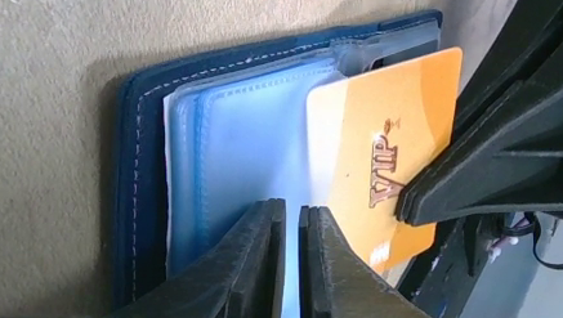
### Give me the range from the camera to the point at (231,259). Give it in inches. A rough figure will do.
4 inches.

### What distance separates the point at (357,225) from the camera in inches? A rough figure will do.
7 inches.

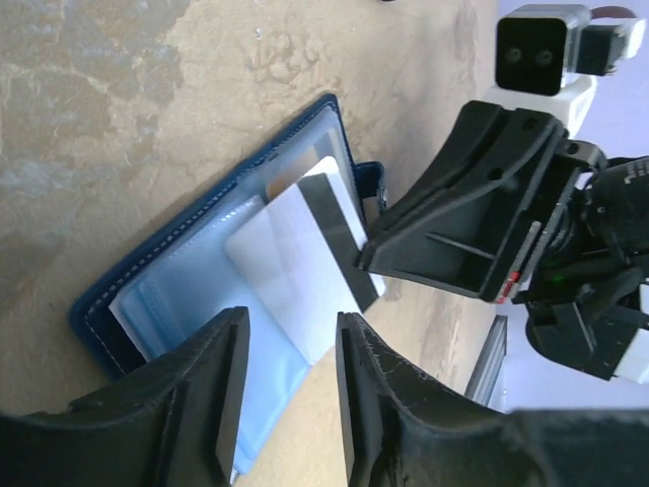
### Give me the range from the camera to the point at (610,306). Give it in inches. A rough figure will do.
12 inches.

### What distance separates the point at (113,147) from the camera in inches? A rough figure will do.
5 inches.

